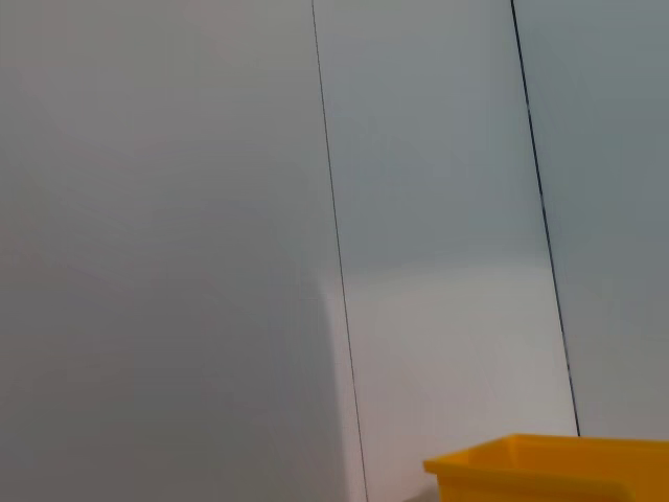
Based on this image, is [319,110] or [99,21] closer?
[99,21]

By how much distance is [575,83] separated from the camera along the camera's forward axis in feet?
2.975

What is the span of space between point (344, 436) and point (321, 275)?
0.516 ft

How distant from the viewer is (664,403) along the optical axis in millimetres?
811

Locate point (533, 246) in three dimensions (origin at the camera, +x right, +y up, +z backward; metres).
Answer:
(0.288, 0.011, -0.896)

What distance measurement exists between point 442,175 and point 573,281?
266mm

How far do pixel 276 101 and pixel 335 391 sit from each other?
0.288 metres

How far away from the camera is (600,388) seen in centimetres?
86.5

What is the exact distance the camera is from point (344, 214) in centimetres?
66.5

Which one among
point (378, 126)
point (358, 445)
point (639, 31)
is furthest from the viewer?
point (639, 31)

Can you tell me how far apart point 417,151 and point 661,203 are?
1.079ft

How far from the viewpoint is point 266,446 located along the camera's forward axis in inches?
21.96

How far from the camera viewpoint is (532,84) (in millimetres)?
950

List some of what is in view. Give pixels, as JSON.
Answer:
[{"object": "trash can", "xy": [549, 468]}]

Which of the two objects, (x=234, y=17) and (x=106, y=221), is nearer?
(x=106, y=221)

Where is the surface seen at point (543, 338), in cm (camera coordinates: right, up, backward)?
(29.2, -11.5, -86.9)

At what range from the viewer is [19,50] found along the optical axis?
469 millimetres

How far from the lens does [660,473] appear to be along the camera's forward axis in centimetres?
54.1
